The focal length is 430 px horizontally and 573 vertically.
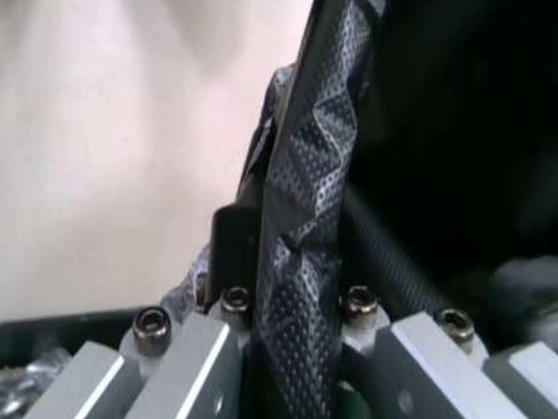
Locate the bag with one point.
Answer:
[304,162]

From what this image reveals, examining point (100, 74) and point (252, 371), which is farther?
point (100, 74)

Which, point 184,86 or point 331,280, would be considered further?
point 184,86

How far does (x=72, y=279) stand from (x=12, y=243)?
7.1cm

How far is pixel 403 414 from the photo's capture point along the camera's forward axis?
0.09 m

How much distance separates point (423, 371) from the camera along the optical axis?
8.3 centimetres

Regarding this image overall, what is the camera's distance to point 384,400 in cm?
9.6

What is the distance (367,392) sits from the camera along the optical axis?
0.333 ft

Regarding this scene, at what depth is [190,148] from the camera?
448mm

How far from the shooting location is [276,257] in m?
0.10

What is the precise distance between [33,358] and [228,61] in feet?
1.12

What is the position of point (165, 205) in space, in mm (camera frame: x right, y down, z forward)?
(-127, -3, 468)

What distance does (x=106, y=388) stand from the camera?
0.08 meters

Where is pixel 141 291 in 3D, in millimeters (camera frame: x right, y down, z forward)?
(-167, 74, 507)

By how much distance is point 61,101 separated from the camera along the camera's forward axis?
1.225ft

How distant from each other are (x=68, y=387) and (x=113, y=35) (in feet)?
1.12

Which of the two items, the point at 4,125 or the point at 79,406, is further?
the point at 4,125

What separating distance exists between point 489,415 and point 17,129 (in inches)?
16.12
